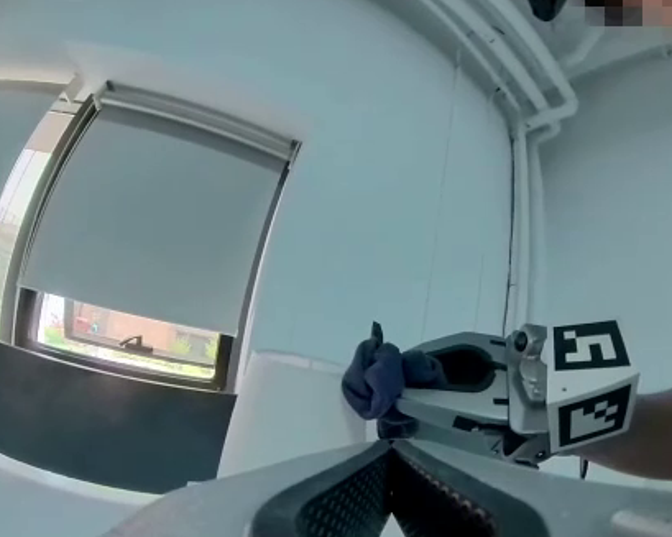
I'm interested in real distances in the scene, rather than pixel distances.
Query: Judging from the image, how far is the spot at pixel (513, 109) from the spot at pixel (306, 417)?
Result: The straight-line distance between the spot at pixel (513, 109) and the spot at pixel (306, 417) is 186.5 centimeters.
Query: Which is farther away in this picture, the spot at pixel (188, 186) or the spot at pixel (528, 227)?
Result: Between the spot at pixel (188, 186) and the spot at pixel (528, 227), the greater distance from the camera belongs to the spot at pixel (528, 227).
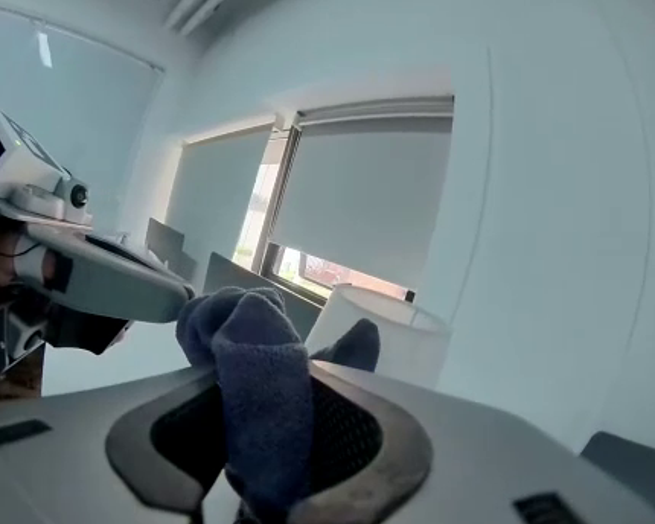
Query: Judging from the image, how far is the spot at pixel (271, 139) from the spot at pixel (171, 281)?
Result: The straight-line distance between the spot at pixel (271, 139) and the spot at pixel (171, 281) is 125.3 centimeters.
